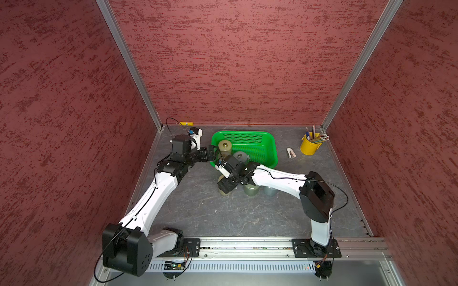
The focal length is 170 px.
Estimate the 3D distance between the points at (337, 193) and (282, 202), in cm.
30.6
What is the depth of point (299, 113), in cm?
119.2
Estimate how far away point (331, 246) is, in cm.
76.1
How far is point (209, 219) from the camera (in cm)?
83.7
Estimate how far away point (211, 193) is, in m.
0.922
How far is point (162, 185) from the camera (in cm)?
50.8
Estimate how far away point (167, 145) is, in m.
1.119
